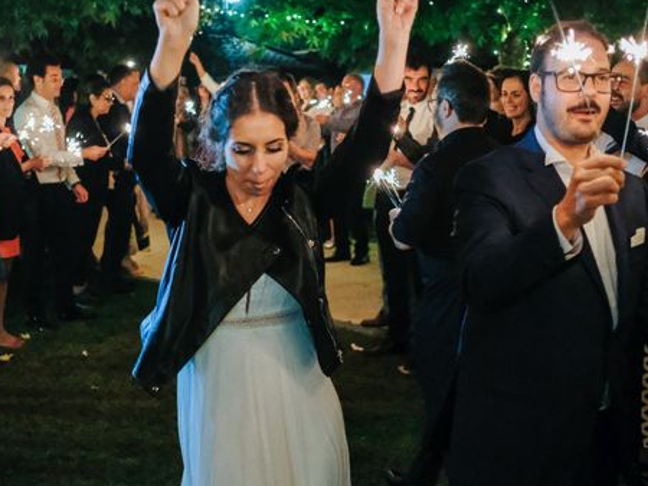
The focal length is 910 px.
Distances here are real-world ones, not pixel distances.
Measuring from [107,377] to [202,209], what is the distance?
15.0ft

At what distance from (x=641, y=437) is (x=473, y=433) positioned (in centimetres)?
260

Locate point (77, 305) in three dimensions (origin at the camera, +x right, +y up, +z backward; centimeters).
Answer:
(-253, -64, -929)

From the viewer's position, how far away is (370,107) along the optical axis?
3.23 meters

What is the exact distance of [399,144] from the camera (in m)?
7.74

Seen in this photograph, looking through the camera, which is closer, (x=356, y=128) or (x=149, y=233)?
(x=356, y=128)

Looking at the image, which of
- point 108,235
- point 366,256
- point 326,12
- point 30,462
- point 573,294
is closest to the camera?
point 573,294

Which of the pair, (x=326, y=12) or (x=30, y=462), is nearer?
(x=30, y=462)

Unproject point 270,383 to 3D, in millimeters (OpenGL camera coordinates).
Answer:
(-189, -490, -3196)

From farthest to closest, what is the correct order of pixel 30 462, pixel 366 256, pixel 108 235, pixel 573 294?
pixel 366 256, pixel 108 235, pixel 30 462, pixel 573 294

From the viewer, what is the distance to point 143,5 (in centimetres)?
1345

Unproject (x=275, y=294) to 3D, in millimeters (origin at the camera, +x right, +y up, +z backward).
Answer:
(-171, -180, -3224)

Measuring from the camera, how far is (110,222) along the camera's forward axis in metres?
10.2

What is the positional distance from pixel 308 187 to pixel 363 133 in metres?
0.33

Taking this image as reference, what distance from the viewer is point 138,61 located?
18.5 m

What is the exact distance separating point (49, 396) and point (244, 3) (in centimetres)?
1210

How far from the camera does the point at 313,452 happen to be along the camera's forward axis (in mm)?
3250

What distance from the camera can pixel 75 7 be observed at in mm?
12706

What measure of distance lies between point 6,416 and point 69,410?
442mm

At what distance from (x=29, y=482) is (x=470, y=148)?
329 centimetres

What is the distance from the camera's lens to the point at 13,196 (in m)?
8.07

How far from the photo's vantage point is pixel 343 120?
10.4 meters
